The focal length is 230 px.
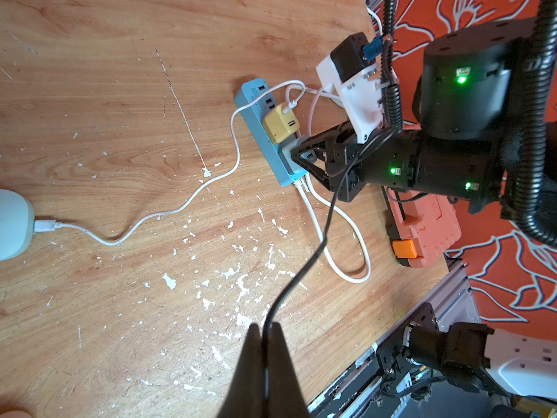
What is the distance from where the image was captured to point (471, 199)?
0.207 meters

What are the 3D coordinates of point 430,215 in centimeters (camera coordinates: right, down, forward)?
(31.3, 1.2, 51.1)

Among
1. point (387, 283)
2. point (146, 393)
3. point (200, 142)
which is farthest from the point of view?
point (387, 283)

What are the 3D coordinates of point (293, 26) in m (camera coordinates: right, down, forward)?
(0.028, -0.344, 0.464)

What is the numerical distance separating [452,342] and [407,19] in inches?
28.46

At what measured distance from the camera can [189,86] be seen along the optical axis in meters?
0.327

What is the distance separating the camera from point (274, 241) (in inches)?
14.38

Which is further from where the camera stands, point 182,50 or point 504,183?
point 182,50

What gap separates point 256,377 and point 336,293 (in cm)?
37.6

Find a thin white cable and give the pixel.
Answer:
(200, 188)

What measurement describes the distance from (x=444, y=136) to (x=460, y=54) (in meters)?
0.052

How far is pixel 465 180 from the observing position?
20.0cm

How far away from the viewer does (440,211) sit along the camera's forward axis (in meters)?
0.539

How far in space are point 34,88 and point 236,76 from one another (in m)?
0.254

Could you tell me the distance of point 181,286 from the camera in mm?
285

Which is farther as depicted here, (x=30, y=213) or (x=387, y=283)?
(x=387, y=283)

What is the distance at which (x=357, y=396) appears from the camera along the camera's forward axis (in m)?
0.414

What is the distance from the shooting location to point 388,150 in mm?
247

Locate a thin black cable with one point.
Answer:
[308,266]
